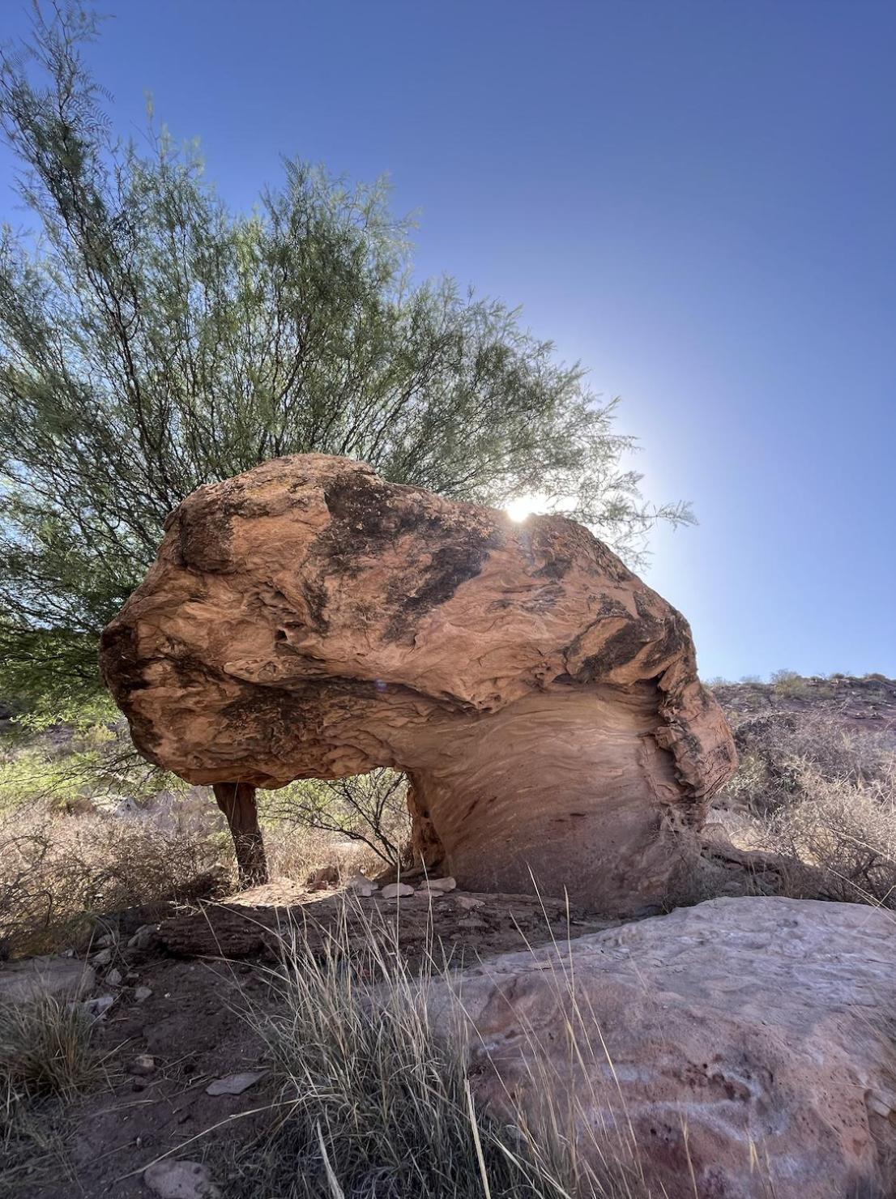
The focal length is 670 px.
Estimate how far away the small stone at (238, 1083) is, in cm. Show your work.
Endpoints: (206, 1088), (261, 1078)
Actual span: about 21.3 cm
Span in the image = sqrt((261 - 206)^2 + (1088 - 1078)^2) = 56 px
Distance from the camera = focal length * actual span / span in the image = 670 * 21.3 / 56 = 254.8 cm
